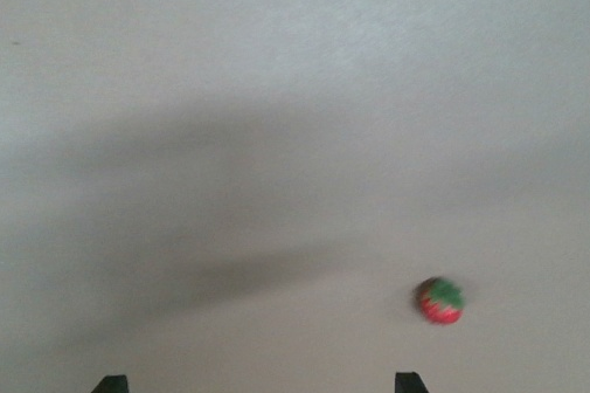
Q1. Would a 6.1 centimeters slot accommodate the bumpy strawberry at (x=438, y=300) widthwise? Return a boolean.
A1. True

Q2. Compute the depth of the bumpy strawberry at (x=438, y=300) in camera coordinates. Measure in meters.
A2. 0.338

